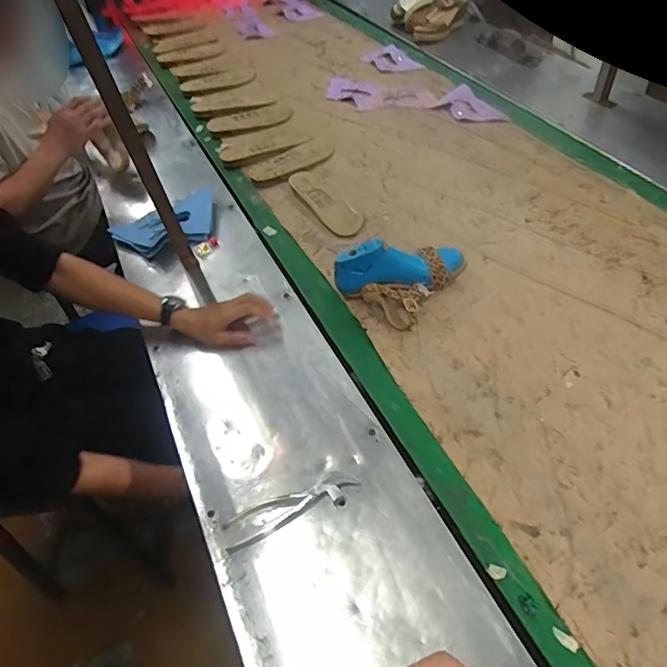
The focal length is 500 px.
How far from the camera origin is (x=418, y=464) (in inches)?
28.55

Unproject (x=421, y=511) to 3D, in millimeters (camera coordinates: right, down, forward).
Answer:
(120, 243, 679)

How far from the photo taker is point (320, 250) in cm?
105.7

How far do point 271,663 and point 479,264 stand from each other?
2.426ft

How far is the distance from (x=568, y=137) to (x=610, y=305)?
0.597 metres

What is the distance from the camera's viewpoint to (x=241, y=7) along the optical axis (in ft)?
6.681

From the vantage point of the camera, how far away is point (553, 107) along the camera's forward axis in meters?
1.391

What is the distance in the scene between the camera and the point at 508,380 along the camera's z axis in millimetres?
800

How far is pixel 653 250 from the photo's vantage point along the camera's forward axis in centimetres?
94.9

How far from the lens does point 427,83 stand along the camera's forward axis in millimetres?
1484

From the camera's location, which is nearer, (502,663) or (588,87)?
(502,663)

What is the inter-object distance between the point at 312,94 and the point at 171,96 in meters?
0.459

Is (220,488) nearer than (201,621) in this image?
Yes

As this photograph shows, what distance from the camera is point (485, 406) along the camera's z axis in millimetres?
777

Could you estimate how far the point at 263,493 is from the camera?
2.437 ft

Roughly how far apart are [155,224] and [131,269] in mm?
114

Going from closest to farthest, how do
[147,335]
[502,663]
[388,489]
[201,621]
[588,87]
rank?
[502,663] < [388,489] < [147,335] < [201,621] < [588,87]

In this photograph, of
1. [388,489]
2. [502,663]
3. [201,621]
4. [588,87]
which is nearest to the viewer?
[502,663]

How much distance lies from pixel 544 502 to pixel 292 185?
34.02 inches

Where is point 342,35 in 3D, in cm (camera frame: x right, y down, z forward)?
(3.2, -104.1, 173.8)

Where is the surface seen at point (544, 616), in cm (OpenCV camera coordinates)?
(25.0, 33.5, 59.0)

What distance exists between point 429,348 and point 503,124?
2.567 feet

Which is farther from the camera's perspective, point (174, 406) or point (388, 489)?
point (174, 406)
